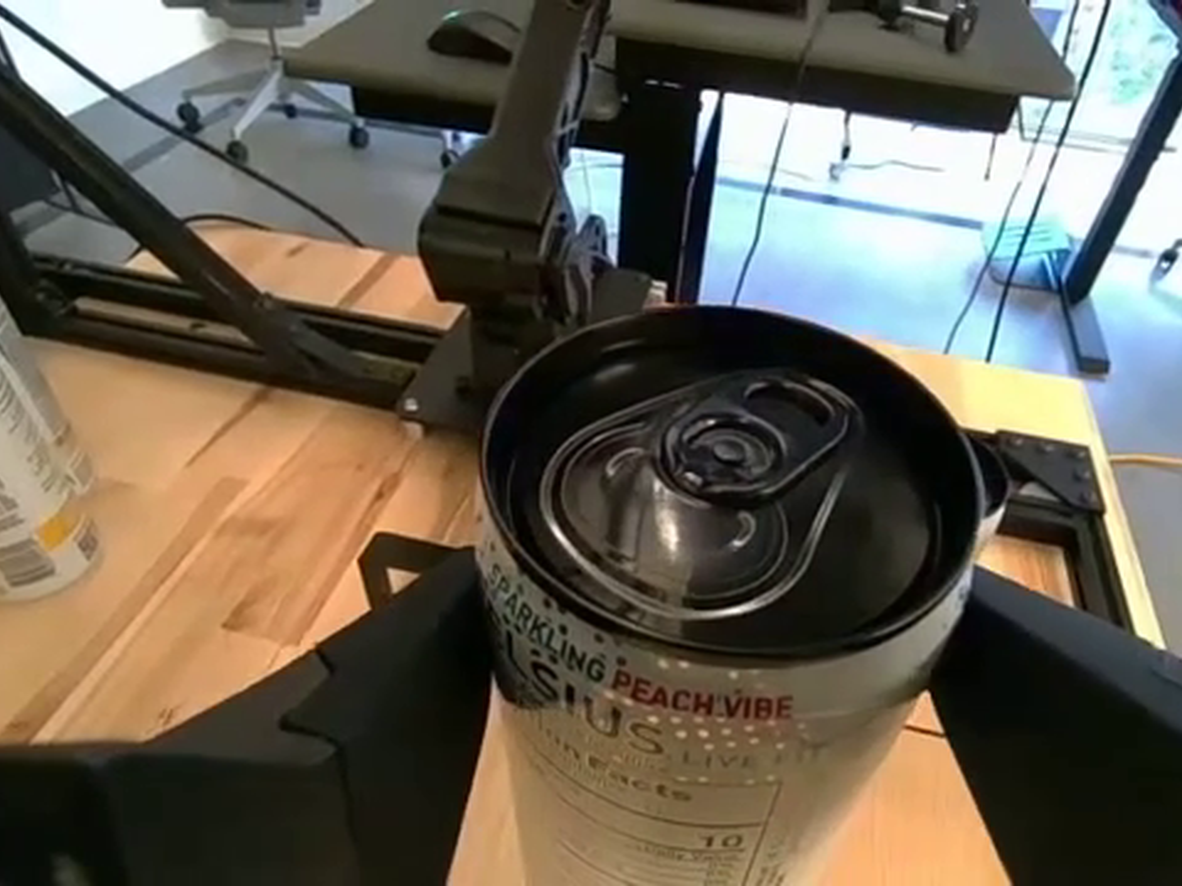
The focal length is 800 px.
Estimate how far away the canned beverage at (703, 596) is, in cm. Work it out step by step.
Actual size: about 5.0 cm
Endpoints: (486, 596), (964, 596)
Apparent size = 964 - 486 = 478 px
Distance from the camera = focal length * actual size / apparent size = 800 * 5.0 / 478 = 8.4 cm
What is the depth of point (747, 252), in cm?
239.3
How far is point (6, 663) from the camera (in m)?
0.384
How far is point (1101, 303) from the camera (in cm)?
237.5
